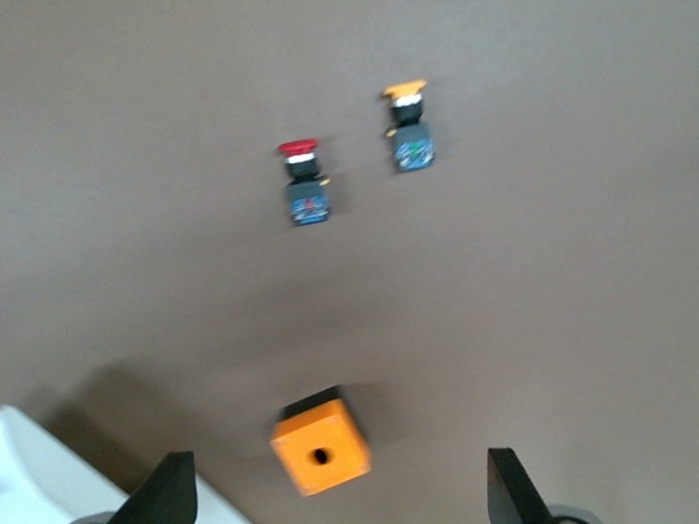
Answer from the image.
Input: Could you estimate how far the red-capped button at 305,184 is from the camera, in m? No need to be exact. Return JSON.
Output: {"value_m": 0.47}
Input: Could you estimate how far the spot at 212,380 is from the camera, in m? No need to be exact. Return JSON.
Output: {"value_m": 0.56}
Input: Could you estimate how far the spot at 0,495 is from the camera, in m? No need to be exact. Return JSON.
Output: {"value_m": 0.50}
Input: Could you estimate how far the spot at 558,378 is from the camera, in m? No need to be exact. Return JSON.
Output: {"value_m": 0.55}
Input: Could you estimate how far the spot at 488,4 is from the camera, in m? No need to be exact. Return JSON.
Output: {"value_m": 0.46}
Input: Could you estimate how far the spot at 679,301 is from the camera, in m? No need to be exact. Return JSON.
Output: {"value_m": 0.52}
